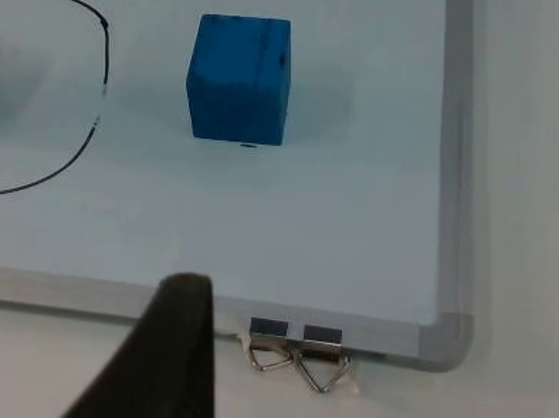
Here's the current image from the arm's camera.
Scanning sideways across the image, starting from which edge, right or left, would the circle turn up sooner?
left
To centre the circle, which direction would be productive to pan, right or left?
left
